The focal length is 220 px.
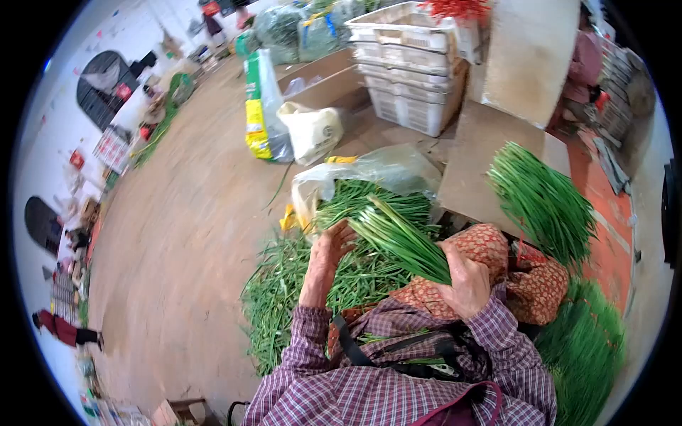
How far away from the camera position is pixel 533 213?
0.383 m

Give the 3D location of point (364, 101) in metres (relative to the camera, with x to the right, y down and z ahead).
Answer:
(0.102, -0.661, 1.158)

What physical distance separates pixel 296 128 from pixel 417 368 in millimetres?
1042

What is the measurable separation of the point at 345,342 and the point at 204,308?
95.0 cm

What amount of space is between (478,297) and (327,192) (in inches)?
26.54

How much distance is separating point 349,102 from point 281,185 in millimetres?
621

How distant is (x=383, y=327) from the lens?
384mm

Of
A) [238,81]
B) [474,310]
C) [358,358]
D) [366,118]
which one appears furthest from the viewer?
[238,81]

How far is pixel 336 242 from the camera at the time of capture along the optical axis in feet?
1.440

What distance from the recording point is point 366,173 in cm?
69.6

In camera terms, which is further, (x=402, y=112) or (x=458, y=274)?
(x=402, y=112)

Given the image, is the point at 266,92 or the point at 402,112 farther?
the point at 402,112

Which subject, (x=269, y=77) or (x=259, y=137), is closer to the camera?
(x=269, y=77)

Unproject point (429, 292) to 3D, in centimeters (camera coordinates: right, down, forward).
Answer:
(16.4, 15.4, 39.1)

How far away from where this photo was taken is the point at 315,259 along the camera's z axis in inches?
15.33

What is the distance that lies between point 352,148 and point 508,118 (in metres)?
0.793

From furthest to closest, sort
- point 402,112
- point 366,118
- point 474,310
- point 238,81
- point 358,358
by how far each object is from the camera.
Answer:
point 238,81 → point 366,118 → point 402,112 → point 358,358 → point 474,310

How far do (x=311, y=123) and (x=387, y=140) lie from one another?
409 mm

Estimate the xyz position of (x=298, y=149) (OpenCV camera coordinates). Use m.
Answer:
(-0.247, -0.333, 1.073)

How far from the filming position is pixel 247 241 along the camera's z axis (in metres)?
1.022

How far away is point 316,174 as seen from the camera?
820 millimetres

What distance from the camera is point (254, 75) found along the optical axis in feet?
2.752

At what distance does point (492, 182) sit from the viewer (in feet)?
1.478
